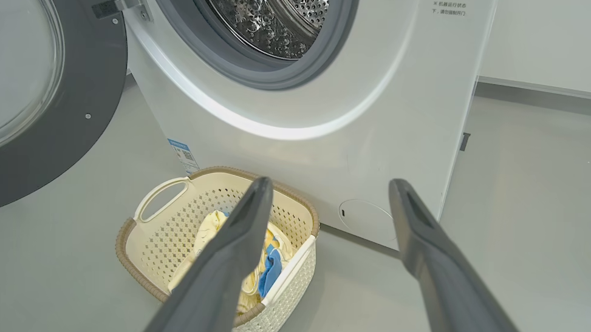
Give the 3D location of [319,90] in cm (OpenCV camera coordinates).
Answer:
(3.3, -10.5, 41.7)

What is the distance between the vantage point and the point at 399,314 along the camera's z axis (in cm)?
47.1

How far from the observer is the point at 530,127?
79.7 cm

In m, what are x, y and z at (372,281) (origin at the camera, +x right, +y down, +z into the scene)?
(0.138, 0.208, 0.522)

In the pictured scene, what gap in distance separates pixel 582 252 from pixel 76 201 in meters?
1.14

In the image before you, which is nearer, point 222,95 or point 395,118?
point 395,118

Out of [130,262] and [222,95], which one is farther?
[222,95]

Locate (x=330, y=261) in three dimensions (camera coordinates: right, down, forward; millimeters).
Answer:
(66, 183, 565)

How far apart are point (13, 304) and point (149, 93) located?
48.6 centimetres

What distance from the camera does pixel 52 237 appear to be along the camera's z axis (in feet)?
2.33

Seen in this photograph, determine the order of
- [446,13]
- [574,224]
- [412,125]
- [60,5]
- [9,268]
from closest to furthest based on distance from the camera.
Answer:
[446,13] → [412,125] → [60,5] → [574,224] → [9,268]

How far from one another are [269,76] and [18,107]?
1.100 ft

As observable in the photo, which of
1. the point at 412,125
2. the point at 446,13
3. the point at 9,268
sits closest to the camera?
the point at 446,13

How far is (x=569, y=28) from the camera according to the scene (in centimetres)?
69.4

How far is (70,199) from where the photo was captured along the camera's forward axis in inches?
31.85

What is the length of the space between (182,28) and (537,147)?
2.802 ft

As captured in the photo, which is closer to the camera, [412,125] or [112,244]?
[412,125]

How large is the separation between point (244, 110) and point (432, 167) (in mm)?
312

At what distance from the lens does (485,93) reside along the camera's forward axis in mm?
961

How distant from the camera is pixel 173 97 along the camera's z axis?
1.868 ft

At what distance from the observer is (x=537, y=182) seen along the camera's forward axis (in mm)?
642

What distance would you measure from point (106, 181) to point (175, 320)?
3.035 feet

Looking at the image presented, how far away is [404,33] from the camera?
308 mm
